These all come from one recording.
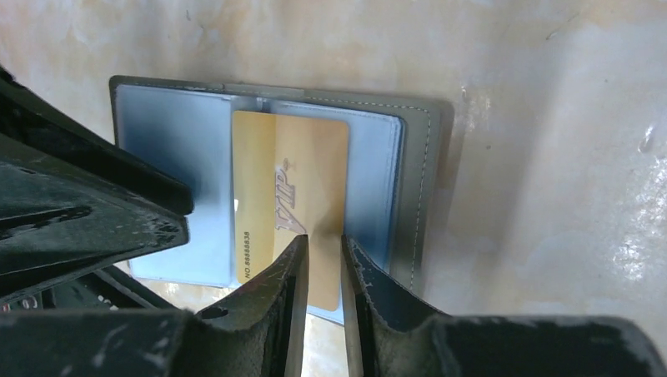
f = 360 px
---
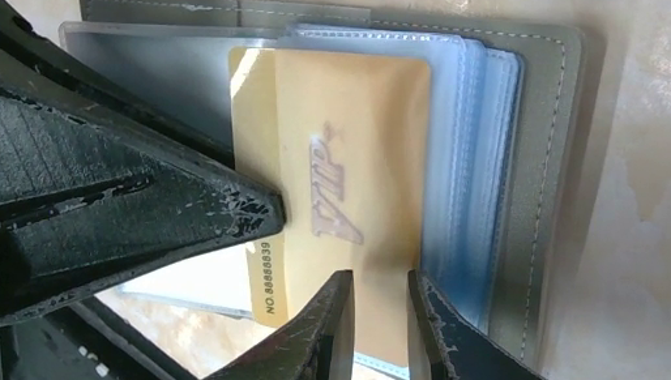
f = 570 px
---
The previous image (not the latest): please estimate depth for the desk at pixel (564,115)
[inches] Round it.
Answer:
4
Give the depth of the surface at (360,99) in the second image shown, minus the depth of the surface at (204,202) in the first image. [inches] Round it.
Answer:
-1
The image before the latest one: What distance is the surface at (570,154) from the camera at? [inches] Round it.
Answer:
4
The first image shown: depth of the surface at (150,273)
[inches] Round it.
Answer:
8
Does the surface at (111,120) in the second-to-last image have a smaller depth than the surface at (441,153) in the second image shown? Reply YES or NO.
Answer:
NO
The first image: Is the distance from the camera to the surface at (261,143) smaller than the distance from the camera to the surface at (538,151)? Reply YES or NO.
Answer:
NO
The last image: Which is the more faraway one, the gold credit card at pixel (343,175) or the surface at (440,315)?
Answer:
gold credit card at pixel (343,175)
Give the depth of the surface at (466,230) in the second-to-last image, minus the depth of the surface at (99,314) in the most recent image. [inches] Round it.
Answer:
-7
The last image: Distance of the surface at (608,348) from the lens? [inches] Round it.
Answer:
5
